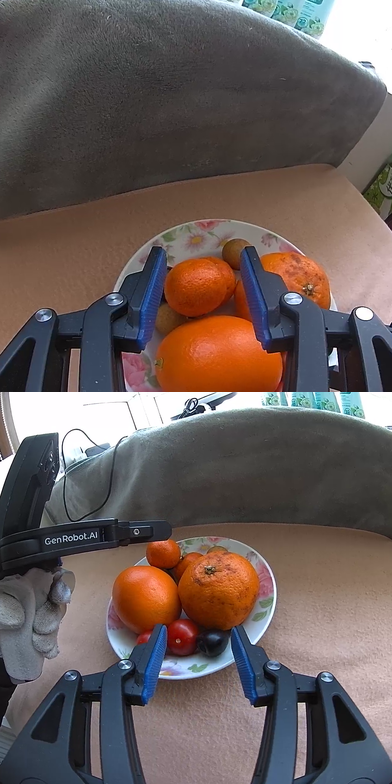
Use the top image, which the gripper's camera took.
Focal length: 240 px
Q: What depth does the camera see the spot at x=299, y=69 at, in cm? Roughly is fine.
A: Approximately 20 centimeters.
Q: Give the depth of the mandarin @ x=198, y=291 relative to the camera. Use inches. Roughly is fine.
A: Approximately 5 inches.
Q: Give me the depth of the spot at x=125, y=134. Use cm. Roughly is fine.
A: Approximately 17 centimeters.
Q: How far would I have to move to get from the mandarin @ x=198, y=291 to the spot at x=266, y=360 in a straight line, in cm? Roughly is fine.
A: Approximately 6 centimeters.
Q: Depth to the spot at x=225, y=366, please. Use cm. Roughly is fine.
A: Approximately 10 centimeters.
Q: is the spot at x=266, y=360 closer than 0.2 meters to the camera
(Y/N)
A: Y.
